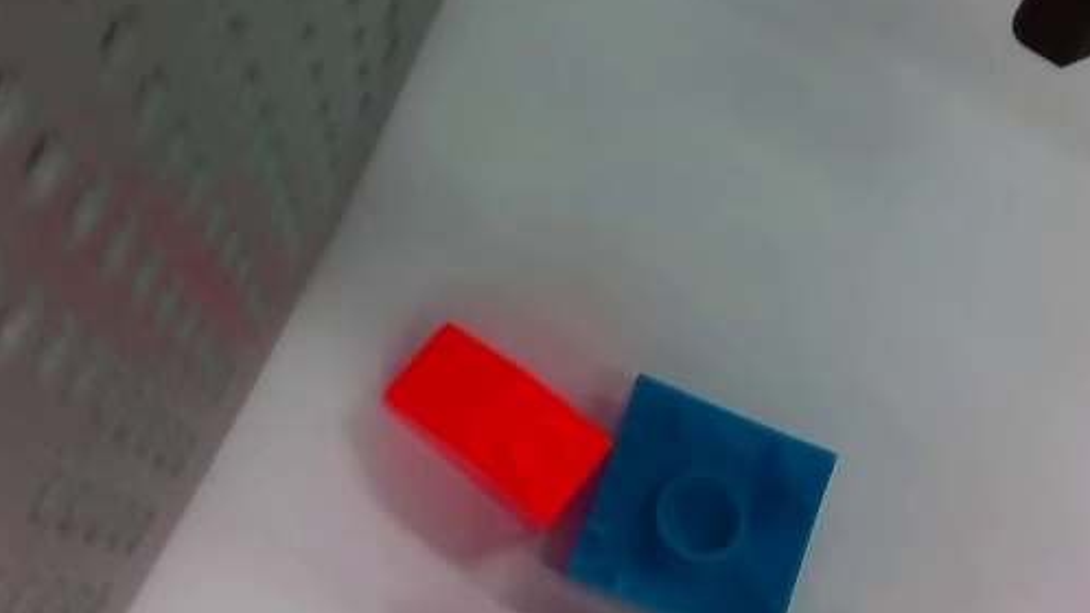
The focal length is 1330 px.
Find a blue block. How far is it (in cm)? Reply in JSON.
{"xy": [699, 526], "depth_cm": 19.7}
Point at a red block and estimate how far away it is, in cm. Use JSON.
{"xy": [489, 414], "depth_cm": 19.4}
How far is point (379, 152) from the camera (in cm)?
22.2
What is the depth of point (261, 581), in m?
0.20
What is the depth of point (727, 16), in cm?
23.2
